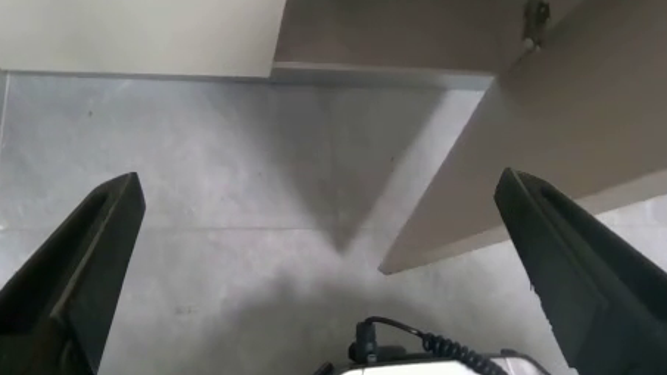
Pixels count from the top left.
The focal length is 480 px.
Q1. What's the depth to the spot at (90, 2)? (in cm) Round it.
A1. 55 cm from the camera.

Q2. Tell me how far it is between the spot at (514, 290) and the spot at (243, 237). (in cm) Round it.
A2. roughly 49 cm

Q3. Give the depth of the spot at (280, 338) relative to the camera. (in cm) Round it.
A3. Around 76 cm.

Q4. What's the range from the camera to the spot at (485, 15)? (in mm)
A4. The camera is 851 mm from the spot at (485, 15).

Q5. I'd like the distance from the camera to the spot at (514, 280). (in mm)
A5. The spot at (514, 280) sits about 884 mm away.

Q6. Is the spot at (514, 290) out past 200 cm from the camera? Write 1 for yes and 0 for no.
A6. 0

